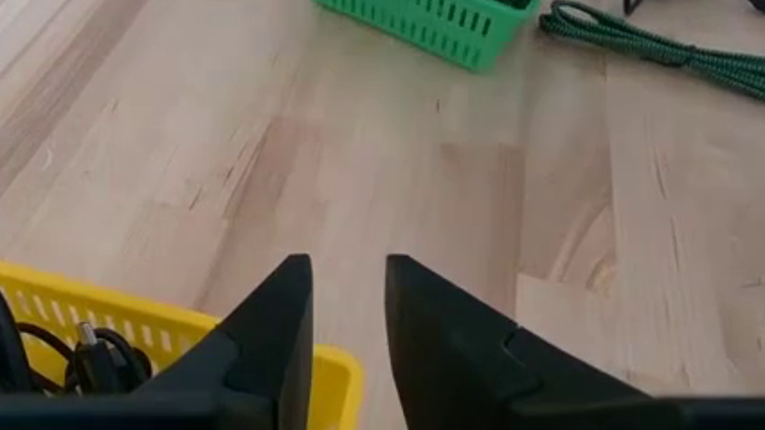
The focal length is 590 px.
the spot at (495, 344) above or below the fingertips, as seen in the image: below
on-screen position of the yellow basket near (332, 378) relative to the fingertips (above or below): below
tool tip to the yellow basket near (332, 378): 3.6 in
